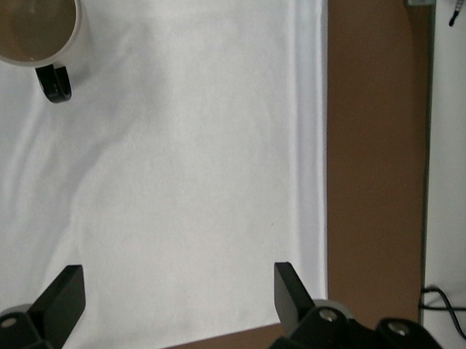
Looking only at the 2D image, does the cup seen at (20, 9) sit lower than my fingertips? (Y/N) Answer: N
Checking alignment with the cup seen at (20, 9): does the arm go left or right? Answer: left
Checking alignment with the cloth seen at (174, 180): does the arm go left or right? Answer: left
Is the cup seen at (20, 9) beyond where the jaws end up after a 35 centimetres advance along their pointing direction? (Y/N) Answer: N
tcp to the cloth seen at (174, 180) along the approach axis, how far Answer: 23.6 centimetres
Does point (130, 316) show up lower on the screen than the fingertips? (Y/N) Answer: Y
